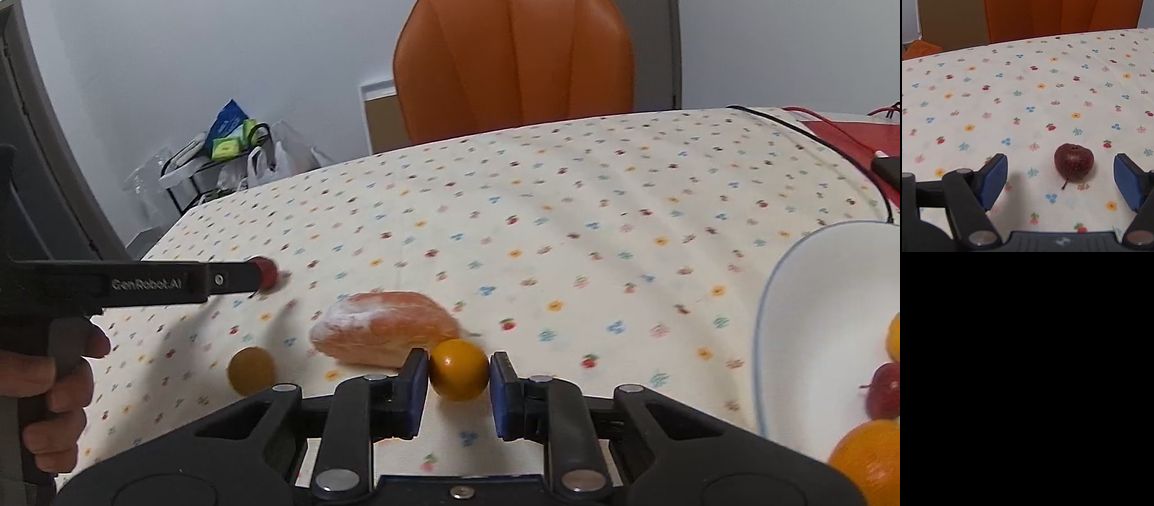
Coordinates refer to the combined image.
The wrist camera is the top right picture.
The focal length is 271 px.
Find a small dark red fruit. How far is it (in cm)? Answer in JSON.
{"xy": [1073, 161], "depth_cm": 16.7}
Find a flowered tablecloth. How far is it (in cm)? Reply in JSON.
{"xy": [1101, 84], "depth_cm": 26.3}
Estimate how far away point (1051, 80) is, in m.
0.264
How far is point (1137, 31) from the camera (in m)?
0.371
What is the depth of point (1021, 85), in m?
0.256
